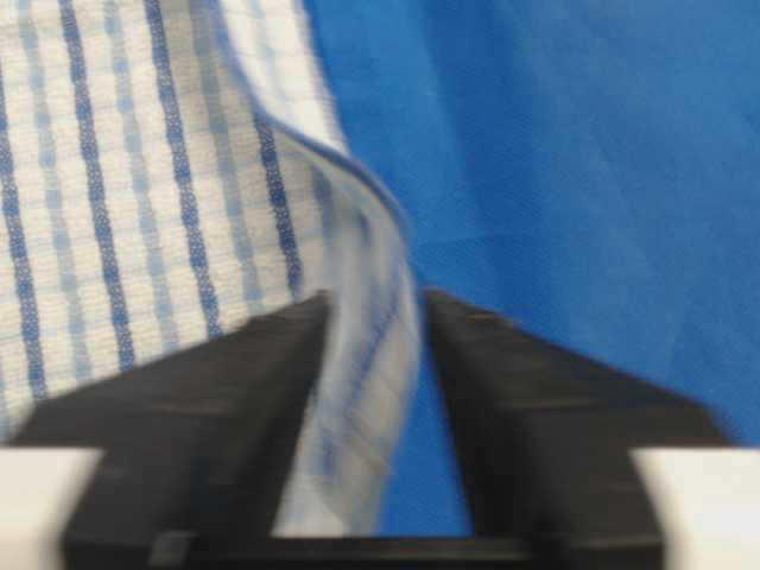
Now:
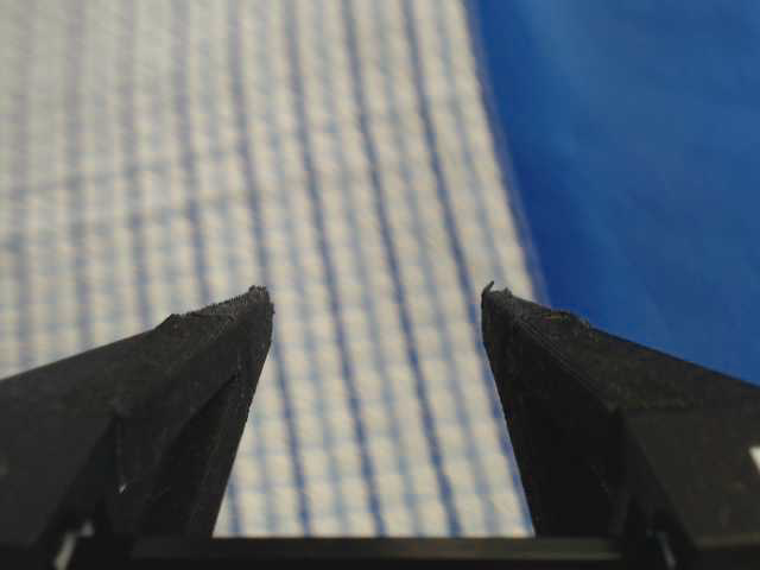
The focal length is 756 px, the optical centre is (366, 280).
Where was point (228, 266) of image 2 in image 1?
[38, 96]
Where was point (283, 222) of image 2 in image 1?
[112, 33]
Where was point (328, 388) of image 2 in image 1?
[176, 258]
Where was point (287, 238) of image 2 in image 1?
[118, 54]
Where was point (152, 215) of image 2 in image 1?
out of view
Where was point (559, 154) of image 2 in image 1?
out of view
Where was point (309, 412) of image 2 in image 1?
[151, 291]
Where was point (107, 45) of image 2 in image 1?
out of view
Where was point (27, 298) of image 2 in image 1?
out of view
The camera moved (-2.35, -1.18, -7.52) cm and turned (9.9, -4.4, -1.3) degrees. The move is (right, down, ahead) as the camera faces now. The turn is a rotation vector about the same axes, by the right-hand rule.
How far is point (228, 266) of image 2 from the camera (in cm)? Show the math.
Same point in image 1: (38, 96)
Lens distortion: small
Without the rotation = (38, 96) rotated by (-9.9, 4.4, 1.3) degrees = (115, 227)
Disparity in x = 115 - 228 = -113 px
Pixels from centre = 115 - 366 = -251 px
Depth = (focal length · move right - pixels from centre · move ahead) / disparity = (756 · (-2.35) - (-251) · (-7.52)) / (-113) = (-1776.6 - 1887.52) / (-113) = -3664.12 / (-113) = 32.4 cm
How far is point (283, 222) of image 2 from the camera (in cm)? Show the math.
Same point in image 1: (112, 33)
Lens distortion: small
Without the rotation = (112, 33) rotated by (-9.9, 4.4, 1.3) degrees = (188, 170)
Disparity in x = 188 - 283 = -95 px
Pixels from centre = 188 - 366 = -178 px
Depth = (focal length · move right - pixels from centre · move ahead) / disparity = (756 · (-2.35) - (-178) · (-7.52)) / (-95) = (-1776.6 - 1338.56) / (-95) = -3115.16 / (-95) = 32.8 cm
